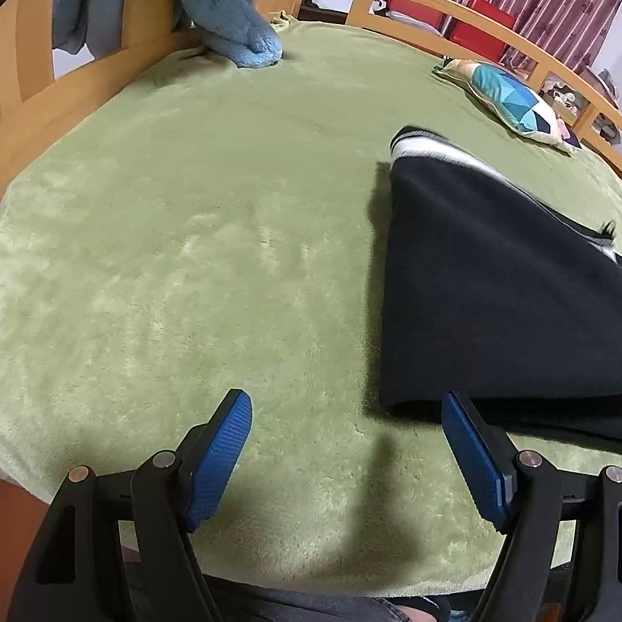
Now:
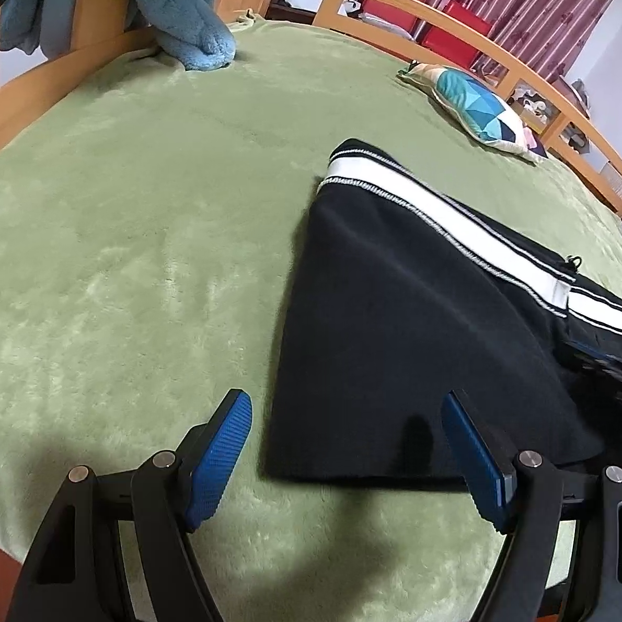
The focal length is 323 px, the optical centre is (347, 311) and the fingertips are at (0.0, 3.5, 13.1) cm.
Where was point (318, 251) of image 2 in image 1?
[408, 216]
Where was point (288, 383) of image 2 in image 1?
[394, 329]
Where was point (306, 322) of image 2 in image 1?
[405, 276]
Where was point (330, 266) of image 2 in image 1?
[422, 228]
